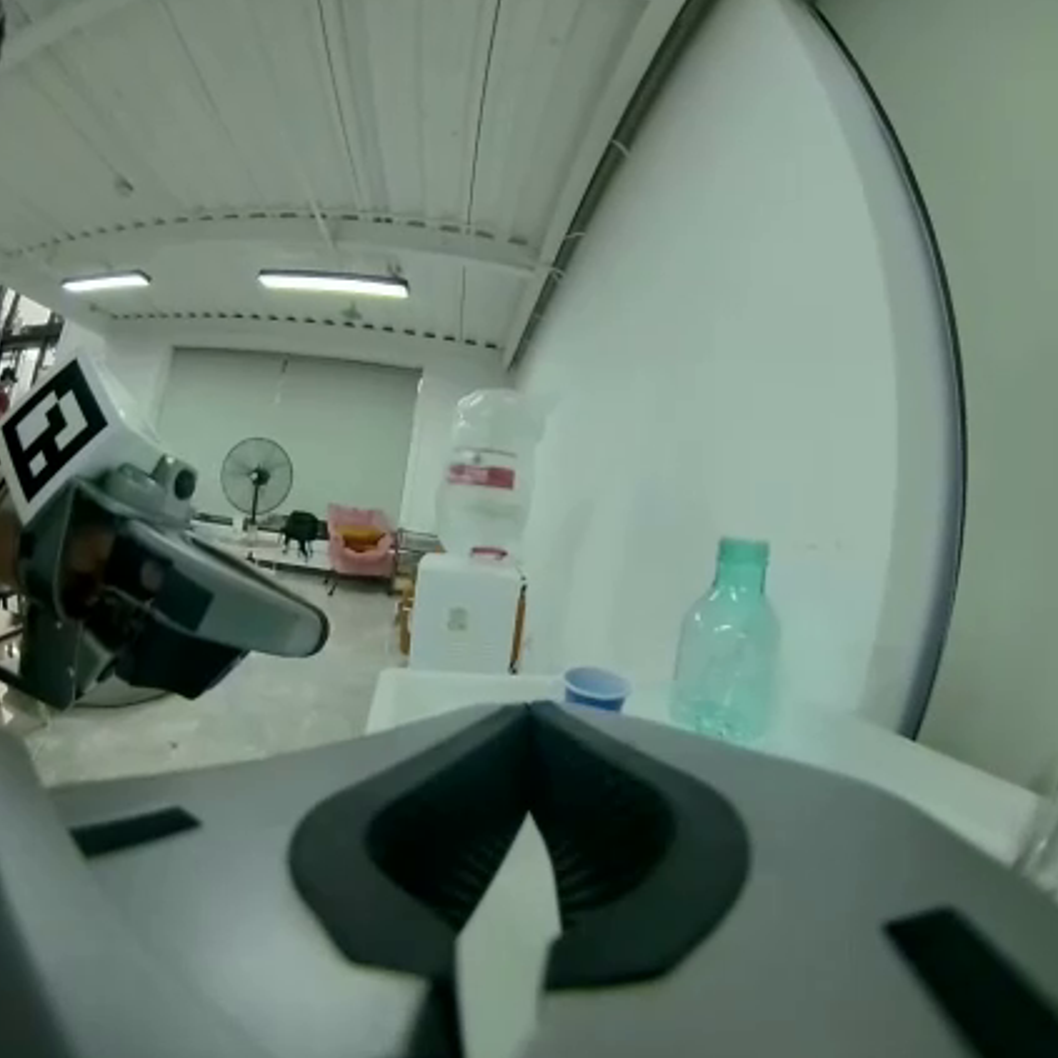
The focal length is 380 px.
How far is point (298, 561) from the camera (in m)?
3.86
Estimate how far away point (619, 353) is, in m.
1.24
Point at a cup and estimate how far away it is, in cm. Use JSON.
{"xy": [591, 689], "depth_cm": 36.6}
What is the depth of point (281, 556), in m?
3.78
